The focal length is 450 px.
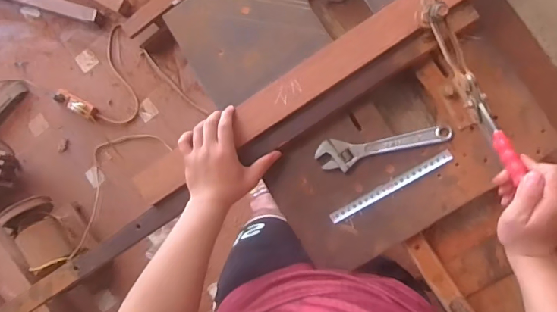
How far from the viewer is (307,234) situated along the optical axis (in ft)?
2.253

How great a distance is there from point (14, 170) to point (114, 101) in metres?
0.452

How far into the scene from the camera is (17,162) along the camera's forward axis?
169.7cm

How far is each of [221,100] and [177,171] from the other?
13.1 cm

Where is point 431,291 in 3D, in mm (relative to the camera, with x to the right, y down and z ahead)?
(230, 205, 673)

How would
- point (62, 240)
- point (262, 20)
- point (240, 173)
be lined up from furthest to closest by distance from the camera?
point (62, 240) > point (262, 20) > point (240, 173)

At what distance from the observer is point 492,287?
699 millimetres

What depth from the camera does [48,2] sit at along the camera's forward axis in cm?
170.9

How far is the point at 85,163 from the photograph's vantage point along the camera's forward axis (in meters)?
1.717

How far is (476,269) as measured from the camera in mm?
695

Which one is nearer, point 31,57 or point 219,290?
point 219,290

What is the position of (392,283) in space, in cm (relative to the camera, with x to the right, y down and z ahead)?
(17.0, 19.0, 66.6)

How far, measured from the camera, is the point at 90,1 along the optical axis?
5.557 ft

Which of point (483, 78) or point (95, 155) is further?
point (95, 155)

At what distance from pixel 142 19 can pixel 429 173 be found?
1.292 metres

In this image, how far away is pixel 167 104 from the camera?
5.417 ft

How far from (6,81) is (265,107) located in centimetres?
148.8

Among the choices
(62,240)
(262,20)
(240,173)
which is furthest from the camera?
(62,240)

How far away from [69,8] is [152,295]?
1.531m

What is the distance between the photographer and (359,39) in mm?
651

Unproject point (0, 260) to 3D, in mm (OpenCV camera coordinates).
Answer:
(-976, 366, 1570)

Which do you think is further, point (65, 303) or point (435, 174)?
point (65, 303)

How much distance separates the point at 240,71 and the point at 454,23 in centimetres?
32.5
